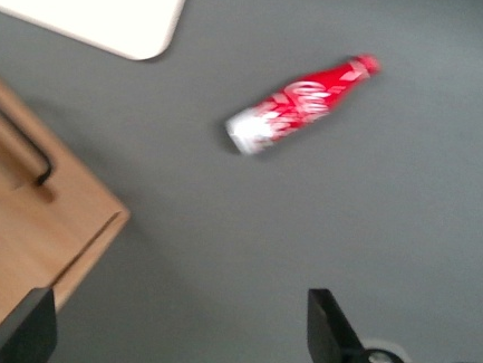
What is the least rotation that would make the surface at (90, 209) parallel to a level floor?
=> 90 deg
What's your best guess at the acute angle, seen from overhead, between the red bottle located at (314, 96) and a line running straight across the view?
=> 28 deg
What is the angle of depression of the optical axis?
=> 75 deg
